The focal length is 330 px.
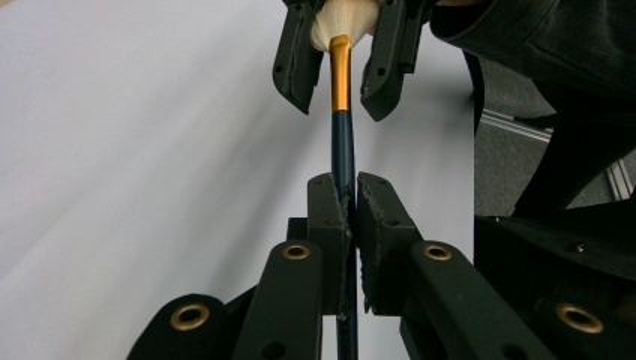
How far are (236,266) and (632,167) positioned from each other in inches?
64.28

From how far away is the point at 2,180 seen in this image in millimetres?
224

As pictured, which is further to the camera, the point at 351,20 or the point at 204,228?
the point at 204,228

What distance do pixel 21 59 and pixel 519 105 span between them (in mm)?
1502

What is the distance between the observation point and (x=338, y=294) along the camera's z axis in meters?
0.08

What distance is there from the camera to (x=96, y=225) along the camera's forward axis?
0.21m

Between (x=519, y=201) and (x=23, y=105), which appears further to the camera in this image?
(x=519, y=201)

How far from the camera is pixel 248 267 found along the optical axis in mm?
210

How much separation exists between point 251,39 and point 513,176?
106.1cm

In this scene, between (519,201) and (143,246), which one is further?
(519,201)

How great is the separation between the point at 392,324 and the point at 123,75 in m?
0.31

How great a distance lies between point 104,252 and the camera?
0.670 feet

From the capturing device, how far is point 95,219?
216 mm

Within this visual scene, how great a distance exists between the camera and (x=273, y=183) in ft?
0.82

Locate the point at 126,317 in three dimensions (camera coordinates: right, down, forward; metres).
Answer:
(-0.110, 0.078, 0.185)

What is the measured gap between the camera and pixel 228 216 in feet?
0.75

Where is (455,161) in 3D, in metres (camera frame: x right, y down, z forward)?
(0.120, -0.017, 0.285)
